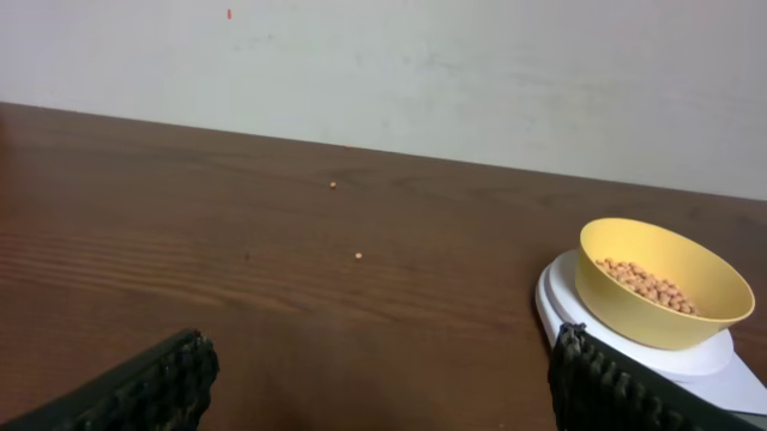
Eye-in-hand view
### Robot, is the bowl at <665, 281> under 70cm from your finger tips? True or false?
true

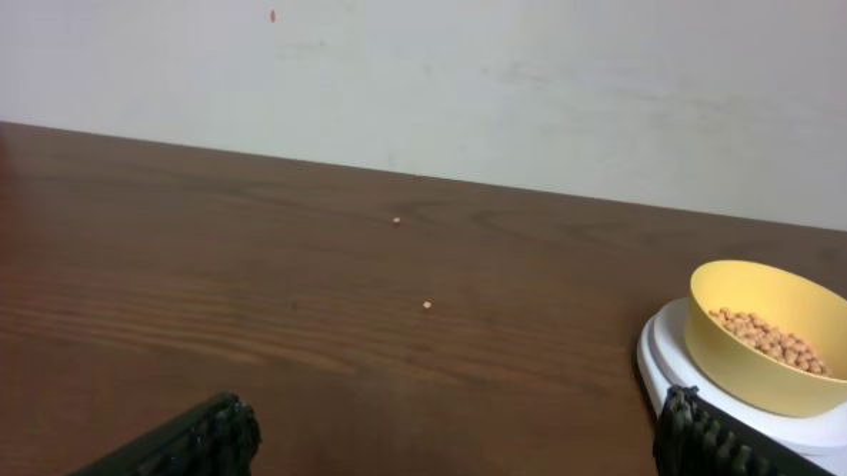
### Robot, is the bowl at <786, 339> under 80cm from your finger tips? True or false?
true

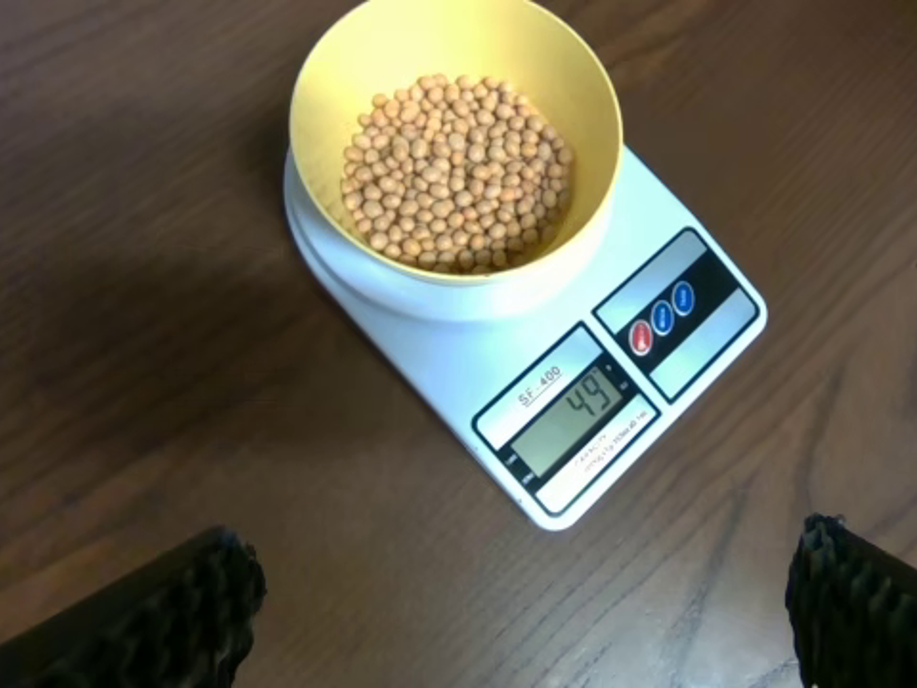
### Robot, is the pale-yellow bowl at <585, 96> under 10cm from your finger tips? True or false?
false

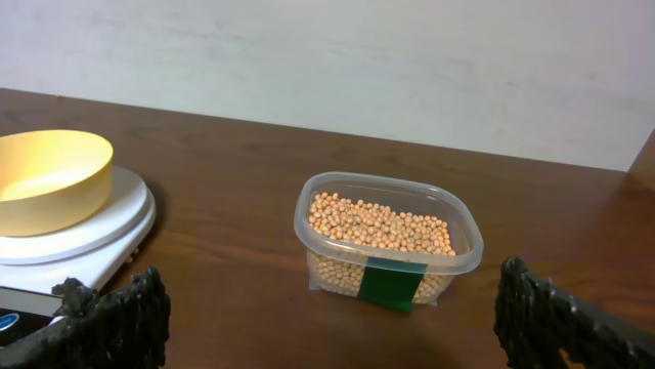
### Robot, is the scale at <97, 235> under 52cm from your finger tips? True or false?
true

